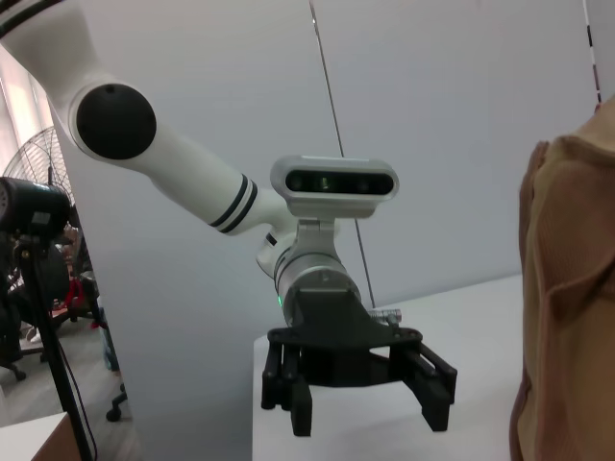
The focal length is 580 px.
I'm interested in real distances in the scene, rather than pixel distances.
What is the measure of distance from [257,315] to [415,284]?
0.811ft

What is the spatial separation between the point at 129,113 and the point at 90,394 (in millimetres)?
2553

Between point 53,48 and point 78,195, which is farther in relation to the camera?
point 78,195

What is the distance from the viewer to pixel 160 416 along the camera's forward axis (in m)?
0.88

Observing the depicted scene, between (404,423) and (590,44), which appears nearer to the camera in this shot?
(404,423)

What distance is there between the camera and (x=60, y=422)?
1119mm

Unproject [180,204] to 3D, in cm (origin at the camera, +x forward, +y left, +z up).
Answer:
(53.6, 12.3, 2.6)

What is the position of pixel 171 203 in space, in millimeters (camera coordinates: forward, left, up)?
(844, 206, 42)

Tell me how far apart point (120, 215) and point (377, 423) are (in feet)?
1.64

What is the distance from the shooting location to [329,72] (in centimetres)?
84.9

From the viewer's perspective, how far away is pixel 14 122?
391.2 centimetres

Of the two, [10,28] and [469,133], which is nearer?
[10,28]

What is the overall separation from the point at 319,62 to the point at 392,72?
0.356 feet

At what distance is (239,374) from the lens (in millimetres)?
883

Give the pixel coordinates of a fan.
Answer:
(35, 206)

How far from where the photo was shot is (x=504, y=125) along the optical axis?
2.893 ft

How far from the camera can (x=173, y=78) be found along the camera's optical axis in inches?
32.70

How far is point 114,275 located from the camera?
2.783 ft
